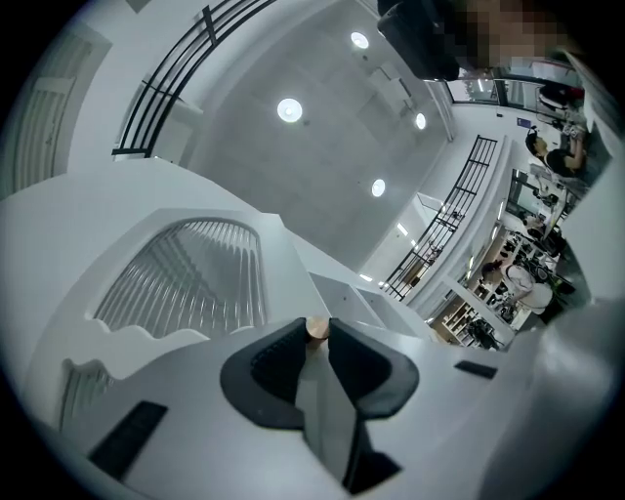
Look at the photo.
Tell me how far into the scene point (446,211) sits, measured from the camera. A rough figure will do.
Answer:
Around 13 feet.
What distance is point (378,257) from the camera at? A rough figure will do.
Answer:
I'd say 22 feet.
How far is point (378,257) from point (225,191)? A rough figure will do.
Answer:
Somewhere around 22 feet.
